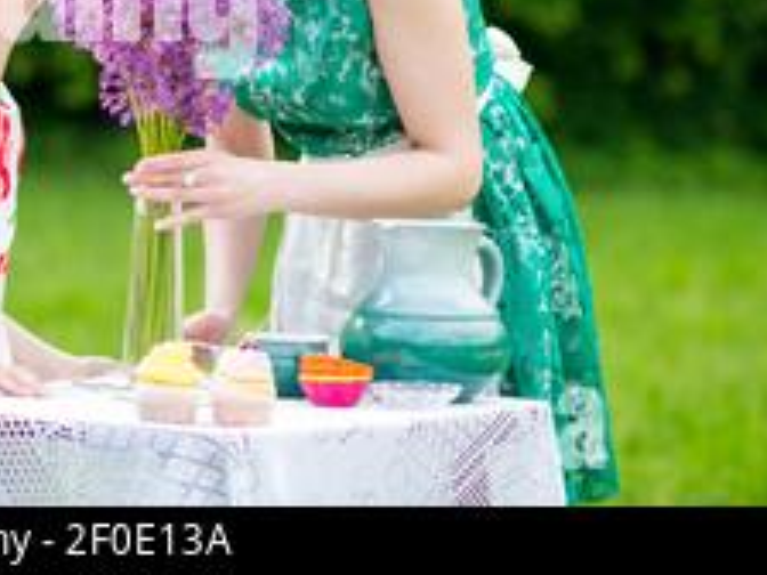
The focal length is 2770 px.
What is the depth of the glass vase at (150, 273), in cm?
318.2
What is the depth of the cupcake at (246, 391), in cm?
292.6
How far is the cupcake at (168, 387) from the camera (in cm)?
295.6
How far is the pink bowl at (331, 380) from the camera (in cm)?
308.6
